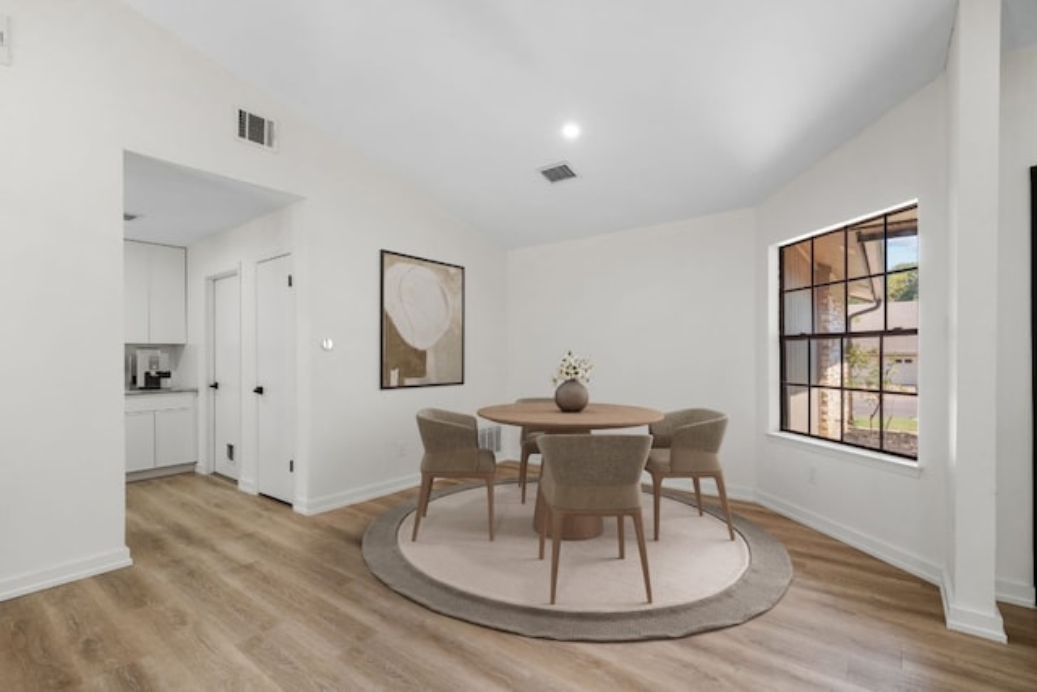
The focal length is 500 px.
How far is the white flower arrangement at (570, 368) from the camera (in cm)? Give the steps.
Opposite edges: (555, 368), (593, 368)
Actual span ≈ 27.3 cm
Apparent span = 593 - 555 = 38 px
Depth = focal length × actual span / apparent span = 500 × 27.3 / 38 = 359.2 cm
